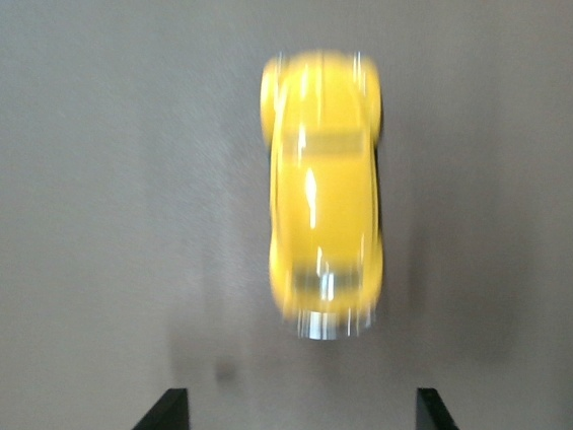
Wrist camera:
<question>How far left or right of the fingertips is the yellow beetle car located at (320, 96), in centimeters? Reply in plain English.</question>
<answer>It comes to 0.8 cm right.</answer>
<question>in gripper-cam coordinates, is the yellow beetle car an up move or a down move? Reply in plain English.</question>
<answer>Camera frame says up.</answer>
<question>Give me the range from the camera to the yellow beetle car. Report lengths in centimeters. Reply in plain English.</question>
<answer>About 13.5 cm.</answer>
